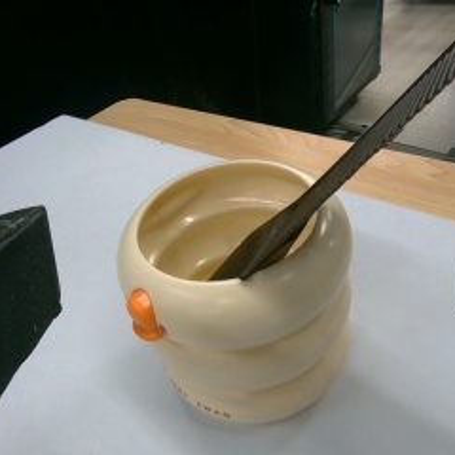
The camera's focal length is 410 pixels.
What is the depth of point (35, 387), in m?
0.243
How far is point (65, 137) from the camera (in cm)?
49.7
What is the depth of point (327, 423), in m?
0.199
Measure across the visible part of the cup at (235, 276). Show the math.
Actual span ~ 12.6 cm
Opposite edges: (235, 160), (235, 421)
Span in the image = 421 - 160 = 261 px
